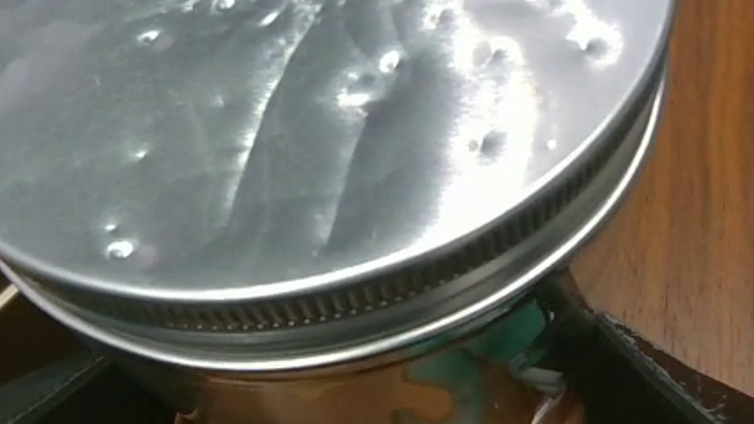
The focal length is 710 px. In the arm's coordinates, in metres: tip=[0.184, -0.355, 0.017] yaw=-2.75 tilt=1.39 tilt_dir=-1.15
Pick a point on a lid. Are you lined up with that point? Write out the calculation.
Lid: at (305, 47)
Spot straight below the gripper: (384, 331)
Offset right in the picture: about 0.007 m, after correcting for the viewing angle (in raw pixels, the point is left of the landing spot)
Offset up in the picture: about -0.006 m, after correcting for the viewing angle (in raw pixels, the point is above the landing spot)
Picture right, in the arm's axes = (cos(yaw), sin(yaw)) = (cos(-2.75), sin(-2.75)) = (-0.924, -0.382)
Picture up, in the arm's axes = (-sin(yaw), cos(yaw)) = (0.382, -0.924)
Move = offset right * picture right + offset up * picture up = 0.007 * (-0.924, -0.382) + (-0.006) * (0.382, -0.924) = (-0.009, 0.003) m
New position = tip + move = (0.184, -0.355) + (-0.009, 0.003) = (0.175, -0.352) m
Distance to move = sqrt((-0.009)^2 + 0.003^2) = 0.009 m
Lined up (within 0.02 m)? 0.009 < 0.02, so yes
